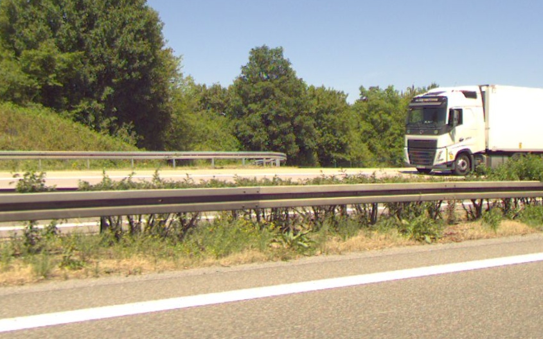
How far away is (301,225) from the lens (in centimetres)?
976

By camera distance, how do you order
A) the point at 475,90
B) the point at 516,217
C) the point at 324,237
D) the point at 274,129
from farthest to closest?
the point at 274,129 → the point at 475,90 → the point at 516,217 → the point at 324,237

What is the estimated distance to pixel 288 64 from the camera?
6917 centimetres

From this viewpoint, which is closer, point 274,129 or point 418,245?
point 418,245

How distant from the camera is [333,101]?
7573 cm

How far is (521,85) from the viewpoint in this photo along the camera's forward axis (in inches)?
1201

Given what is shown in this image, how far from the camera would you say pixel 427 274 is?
267 inches

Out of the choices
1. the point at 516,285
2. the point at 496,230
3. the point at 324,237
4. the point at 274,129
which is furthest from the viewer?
the point at 274,129

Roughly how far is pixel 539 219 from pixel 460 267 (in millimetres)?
4683

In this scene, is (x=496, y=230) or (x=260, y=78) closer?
(x=496, y=230)

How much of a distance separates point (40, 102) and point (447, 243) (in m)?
31.0

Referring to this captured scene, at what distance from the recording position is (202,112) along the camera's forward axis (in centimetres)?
6629

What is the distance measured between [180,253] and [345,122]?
69.1 metres

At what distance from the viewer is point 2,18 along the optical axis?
3780cm

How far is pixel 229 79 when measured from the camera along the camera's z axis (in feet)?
250

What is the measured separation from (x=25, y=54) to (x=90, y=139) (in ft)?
27.4

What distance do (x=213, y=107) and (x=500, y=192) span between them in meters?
63.3

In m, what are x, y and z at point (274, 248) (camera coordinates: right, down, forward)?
(0.01, 0.94, 8.01)

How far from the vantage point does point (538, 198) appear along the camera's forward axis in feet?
41.2

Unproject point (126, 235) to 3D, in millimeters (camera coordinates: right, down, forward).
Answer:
(-1755, 756, 7546)

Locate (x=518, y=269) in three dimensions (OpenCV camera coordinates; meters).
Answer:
(2.68, 1.04, 7.20)

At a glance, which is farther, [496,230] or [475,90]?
[475,90]

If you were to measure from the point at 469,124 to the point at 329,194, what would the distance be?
20785 mm
